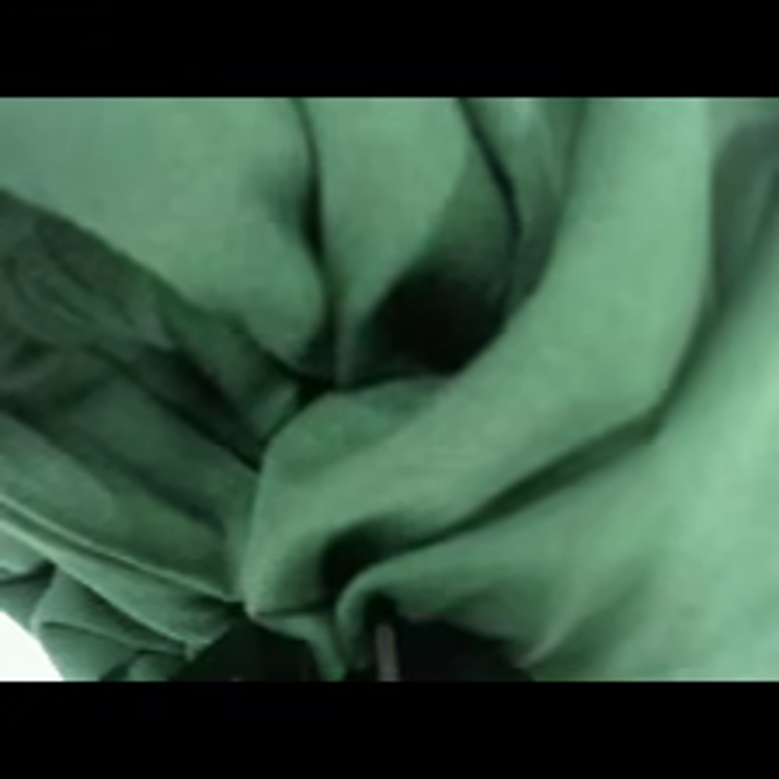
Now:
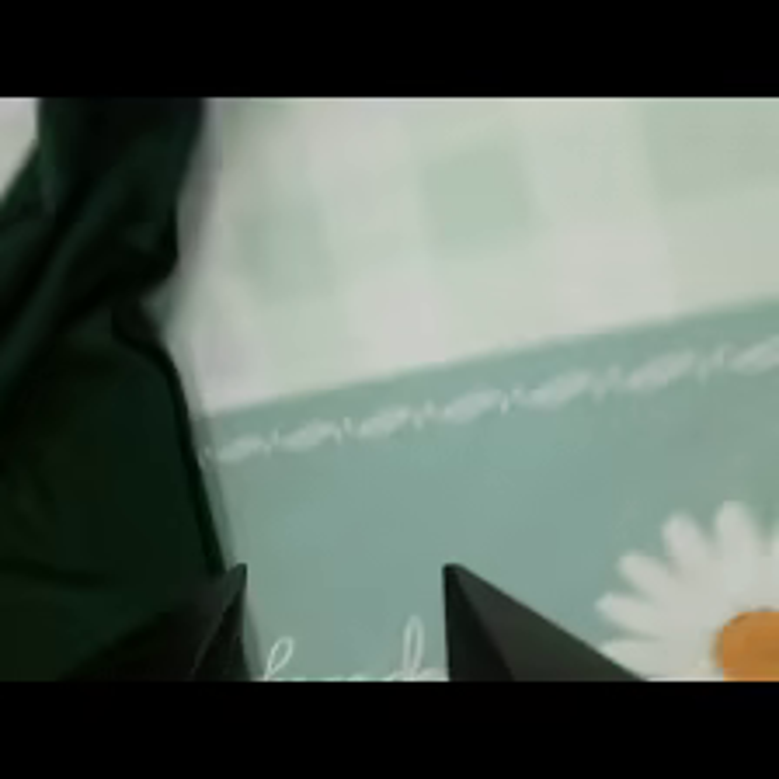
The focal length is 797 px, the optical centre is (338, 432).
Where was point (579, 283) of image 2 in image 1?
out of view
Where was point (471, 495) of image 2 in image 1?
out of view
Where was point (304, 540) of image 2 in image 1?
out of view
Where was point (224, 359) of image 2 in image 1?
out of view
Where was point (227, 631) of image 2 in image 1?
on the gripper
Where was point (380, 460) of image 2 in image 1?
out of view
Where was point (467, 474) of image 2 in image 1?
out of view
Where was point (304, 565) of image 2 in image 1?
out of view
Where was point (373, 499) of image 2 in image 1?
out of view
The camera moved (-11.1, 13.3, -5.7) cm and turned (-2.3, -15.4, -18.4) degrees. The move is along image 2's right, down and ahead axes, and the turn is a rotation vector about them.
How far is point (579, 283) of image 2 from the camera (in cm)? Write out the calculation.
In image 1: out of view, so can't triangulate
Estimated depth ≈ 29.4 cm
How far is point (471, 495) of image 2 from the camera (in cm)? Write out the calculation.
In image 1: out of view, so can't triangulate
Estimated depth ≈ 32.5 cm
